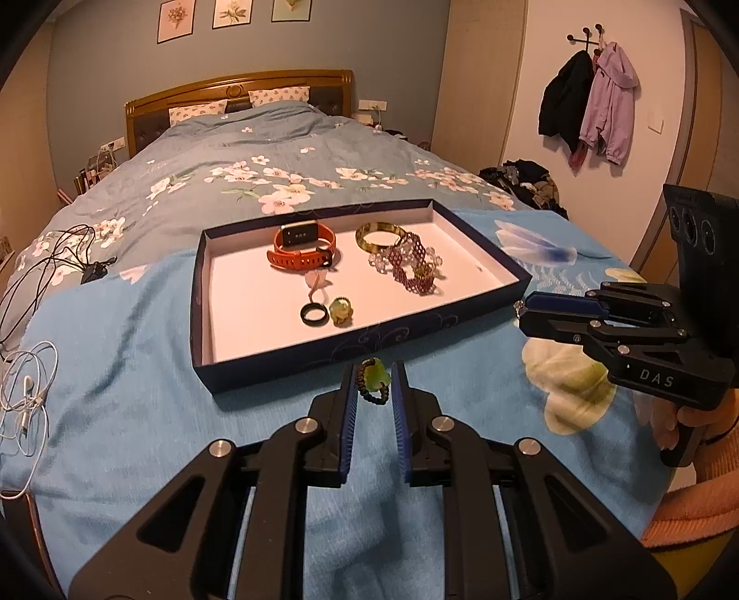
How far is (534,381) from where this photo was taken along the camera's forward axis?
0.640 ft

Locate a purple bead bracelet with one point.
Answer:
(409, 265)

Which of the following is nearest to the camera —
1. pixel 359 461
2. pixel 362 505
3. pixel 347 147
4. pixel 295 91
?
pixel 362 505

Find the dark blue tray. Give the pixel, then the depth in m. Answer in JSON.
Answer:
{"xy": [295, 364], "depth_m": 0.178}

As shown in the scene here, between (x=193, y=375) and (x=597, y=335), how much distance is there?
0.259 metres

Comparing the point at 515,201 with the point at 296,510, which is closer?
the point at 296,510

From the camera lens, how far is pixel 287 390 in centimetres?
17.5

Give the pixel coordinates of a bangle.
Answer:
(379, 237)

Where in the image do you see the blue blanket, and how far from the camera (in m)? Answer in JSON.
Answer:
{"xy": [138, 393], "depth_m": 0.147}

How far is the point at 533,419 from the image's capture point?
16.9 centimetres

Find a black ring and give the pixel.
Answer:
[314, 315]

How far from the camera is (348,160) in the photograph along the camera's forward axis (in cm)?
93.9

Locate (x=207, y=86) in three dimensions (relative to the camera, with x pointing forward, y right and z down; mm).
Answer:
(1339, -1182, -1514)

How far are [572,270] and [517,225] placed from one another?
0.127m

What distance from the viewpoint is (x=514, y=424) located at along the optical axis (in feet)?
0.547

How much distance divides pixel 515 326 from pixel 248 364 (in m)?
0.224

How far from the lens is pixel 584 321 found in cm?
13.3

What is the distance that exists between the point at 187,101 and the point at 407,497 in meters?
2.330

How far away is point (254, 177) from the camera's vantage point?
610 mm

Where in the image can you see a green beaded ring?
(375, 381)

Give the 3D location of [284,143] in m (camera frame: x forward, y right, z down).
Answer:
(1.124, -0.403, -0.709)

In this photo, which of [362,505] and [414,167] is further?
[414,167]

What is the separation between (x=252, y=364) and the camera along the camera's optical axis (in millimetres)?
161
